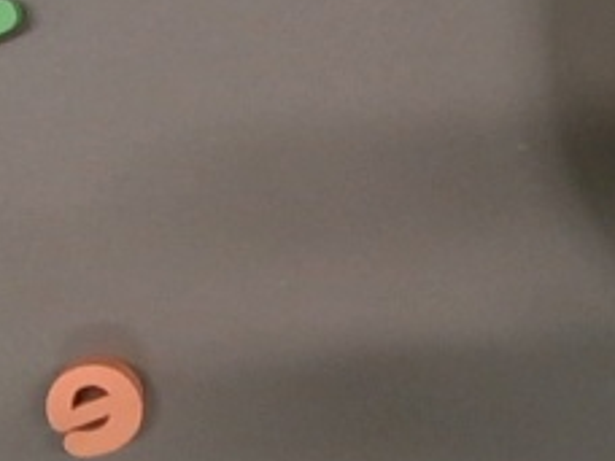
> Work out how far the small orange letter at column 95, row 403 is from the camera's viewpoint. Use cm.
Approx. 28.0 centimeters
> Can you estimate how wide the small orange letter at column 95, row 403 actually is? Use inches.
Approx. 1.0 inches
